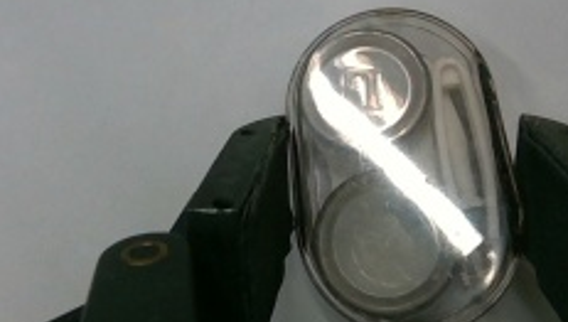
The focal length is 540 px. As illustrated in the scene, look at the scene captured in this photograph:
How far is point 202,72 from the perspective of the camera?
128 millimetres

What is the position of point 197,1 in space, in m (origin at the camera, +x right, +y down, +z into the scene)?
(-0.021, -0.040, 0.134)

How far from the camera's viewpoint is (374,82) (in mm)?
86

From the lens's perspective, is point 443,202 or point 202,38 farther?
point 202,38

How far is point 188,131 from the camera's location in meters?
0.124

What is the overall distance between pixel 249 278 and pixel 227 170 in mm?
16

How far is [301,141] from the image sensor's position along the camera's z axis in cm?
9.0

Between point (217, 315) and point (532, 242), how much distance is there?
0.164 ft

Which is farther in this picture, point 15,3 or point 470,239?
point 15,3

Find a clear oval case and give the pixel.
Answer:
(402, 170)

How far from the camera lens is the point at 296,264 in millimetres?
97

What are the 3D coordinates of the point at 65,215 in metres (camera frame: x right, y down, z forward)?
(-0.047, 0.011, 0.124)

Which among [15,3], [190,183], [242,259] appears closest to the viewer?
[242,259]

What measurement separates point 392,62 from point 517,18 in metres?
0.050

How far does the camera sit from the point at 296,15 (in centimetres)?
12.7

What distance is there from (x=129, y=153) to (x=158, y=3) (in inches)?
1.53

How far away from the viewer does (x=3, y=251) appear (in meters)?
0.124

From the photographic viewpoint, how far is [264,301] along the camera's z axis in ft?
0.257
